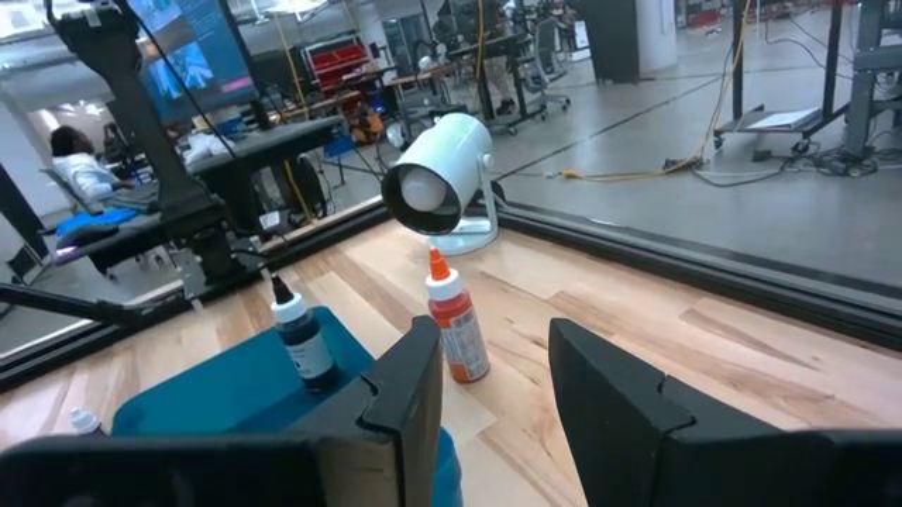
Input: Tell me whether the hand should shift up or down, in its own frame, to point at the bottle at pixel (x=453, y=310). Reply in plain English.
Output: In the end effector's frame, the vertical direction toward the bottle at pixel (x=453, y=310) is down.
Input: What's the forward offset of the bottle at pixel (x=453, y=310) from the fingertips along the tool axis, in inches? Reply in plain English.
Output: Counting only the direction the gripper points, the bottle at pixel (x=453, y=310) is ahead of the jaw tips by 8.9 in.
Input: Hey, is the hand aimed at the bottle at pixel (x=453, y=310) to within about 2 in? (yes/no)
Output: no
